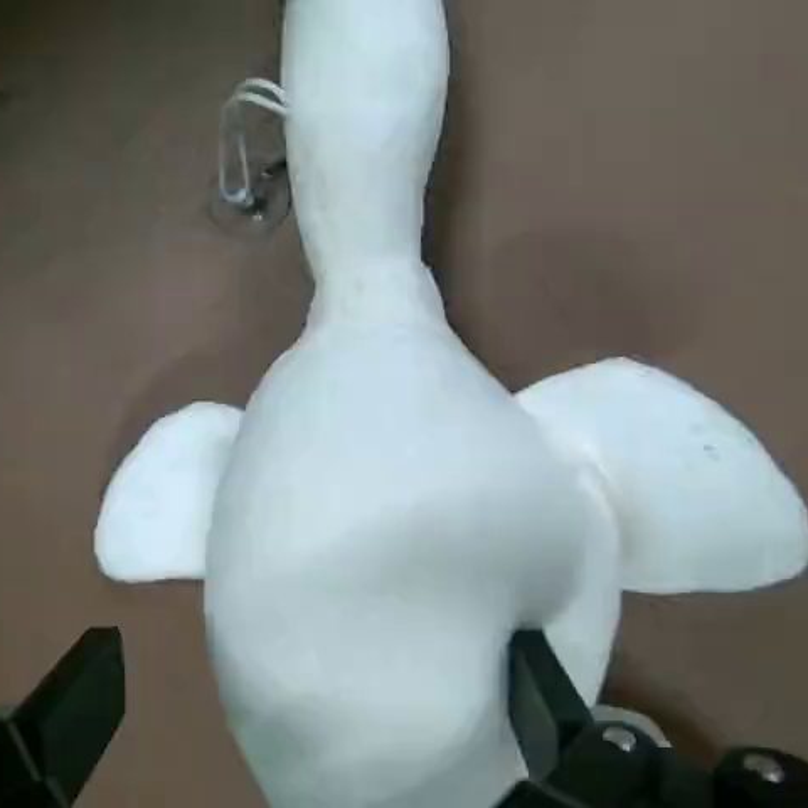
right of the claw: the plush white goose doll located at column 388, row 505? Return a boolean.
true
